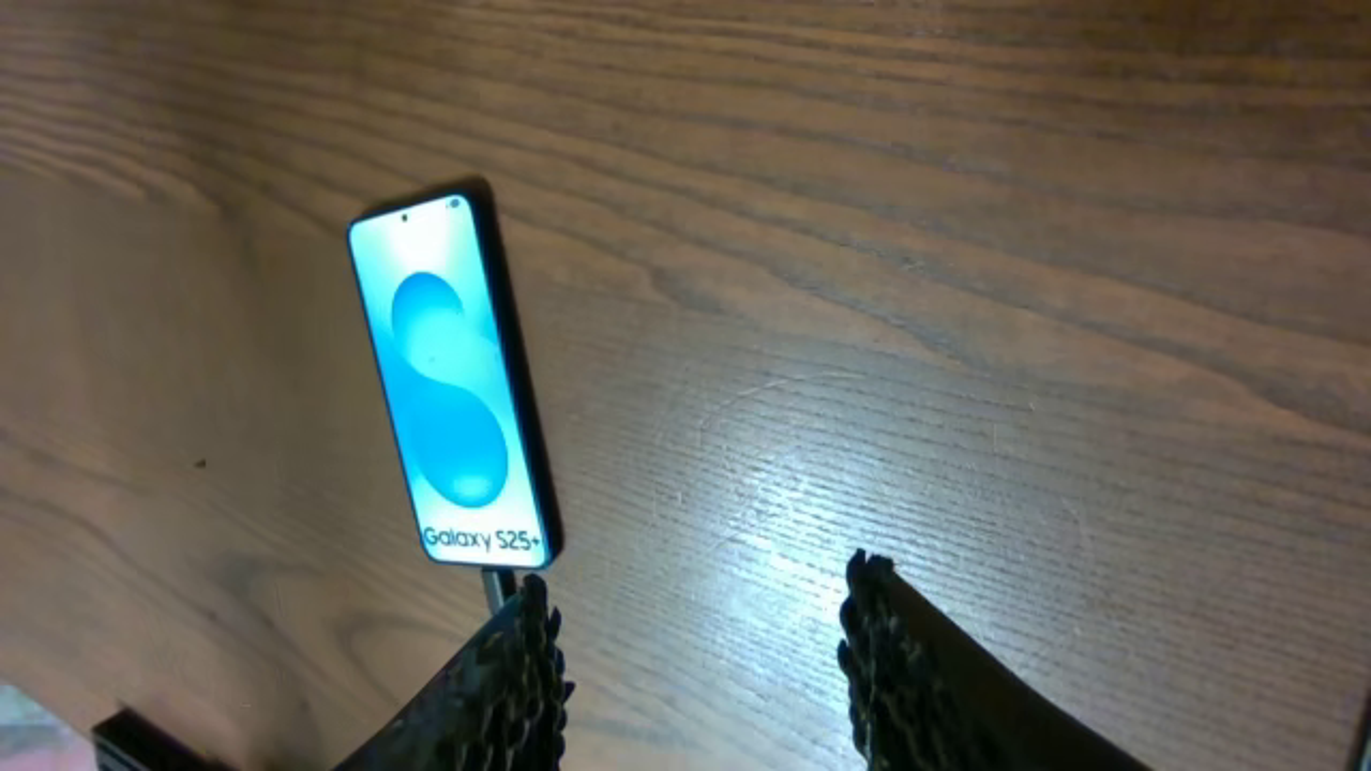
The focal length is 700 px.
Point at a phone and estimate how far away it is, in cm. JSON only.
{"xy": [425, 247], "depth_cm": 27.8}
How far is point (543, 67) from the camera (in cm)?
24.7
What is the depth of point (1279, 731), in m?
0.195
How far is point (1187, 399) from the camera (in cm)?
18.7
